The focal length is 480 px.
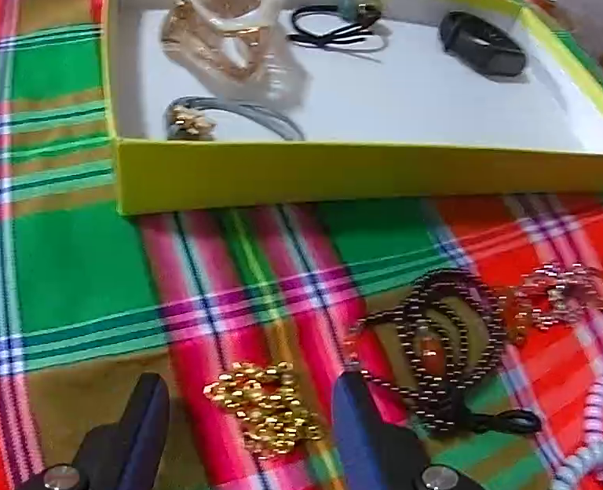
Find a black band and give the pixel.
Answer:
(484, 43)

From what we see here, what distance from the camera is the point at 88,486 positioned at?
7.0 cm

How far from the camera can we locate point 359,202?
18.6cm

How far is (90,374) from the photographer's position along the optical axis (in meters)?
0.12

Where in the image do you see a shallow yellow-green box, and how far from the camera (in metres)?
(334, 174), 0.164 metres

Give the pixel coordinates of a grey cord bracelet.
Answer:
(232, 114)

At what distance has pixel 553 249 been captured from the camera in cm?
20.4

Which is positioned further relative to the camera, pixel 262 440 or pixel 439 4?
pixel 439 4

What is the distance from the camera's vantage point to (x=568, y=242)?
0.691ft

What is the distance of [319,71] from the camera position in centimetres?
22.6

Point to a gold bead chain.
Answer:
(268,408)

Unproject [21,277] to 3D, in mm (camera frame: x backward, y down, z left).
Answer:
(-133, 10, 87)

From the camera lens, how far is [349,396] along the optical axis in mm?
106

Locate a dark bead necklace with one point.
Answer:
(444, 341)

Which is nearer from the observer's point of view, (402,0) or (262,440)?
(262,440)

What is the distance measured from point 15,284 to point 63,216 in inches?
1.19

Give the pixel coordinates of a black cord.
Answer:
(334, 27)

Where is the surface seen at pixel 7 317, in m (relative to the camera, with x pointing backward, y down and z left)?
(-0.124, 0.021, 0.087)

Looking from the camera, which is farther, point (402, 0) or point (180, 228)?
point (402, 0)

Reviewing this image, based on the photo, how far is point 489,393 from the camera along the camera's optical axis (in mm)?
155

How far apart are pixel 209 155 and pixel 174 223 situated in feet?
0.10

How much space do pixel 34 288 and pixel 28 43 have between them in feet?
0.46

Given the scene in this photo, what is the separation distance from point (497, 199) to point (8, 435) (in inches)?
8.36
